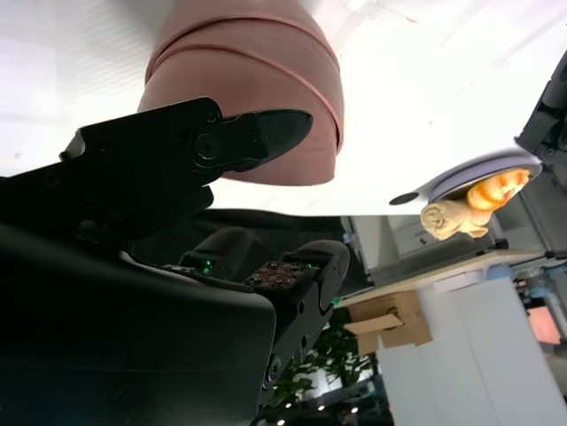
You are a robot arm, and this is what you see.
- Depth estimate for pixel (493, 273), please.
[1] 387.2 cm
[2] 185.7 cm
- 2
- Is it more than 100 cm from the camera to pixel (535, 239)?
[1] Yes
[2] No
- 1
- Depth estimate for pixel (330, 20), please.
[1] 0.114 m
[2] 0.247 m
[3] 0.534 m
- 2
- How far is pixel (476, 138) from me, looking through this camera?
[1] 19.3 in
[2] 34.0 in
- 1
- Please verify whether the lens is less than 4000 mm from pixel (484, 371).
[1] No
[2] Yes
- 2
